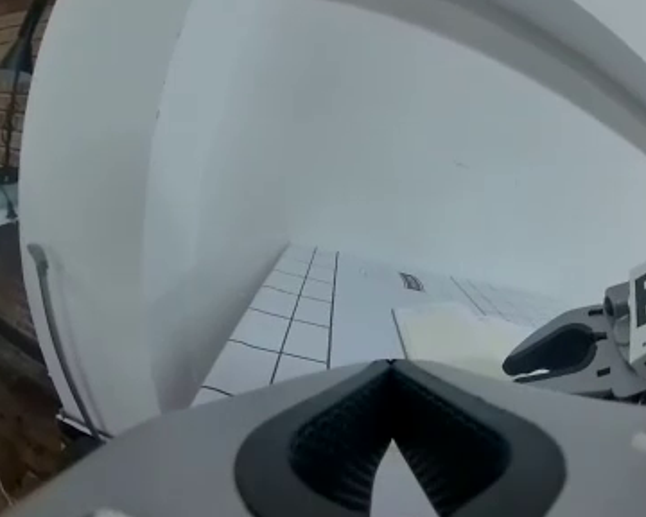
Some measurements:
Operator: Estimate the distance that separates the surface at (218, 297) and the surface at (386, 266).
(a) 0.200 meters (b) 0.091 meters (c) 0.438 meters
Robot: (c) 0.438 meters
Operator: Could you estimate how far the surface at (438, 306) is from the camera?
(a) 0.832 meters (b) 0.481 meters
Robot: (b) 0.481 meters
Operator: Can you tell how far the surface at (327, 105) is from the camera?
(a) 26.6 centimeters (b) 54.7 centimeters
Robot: (b) 54.7 centimeters
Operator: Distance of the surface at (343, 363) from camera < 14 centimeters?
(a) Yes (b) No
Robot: (b) No
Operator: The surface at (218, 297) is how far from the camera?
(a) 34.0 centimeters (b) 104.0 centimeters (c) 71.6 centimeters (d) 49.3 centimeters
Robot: (c) 71.6 centimeters
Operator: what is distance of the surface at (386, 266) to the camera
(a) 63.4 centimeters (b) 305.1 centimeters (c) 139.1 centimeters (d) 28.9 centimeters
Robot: (a) 63.4 centimeters
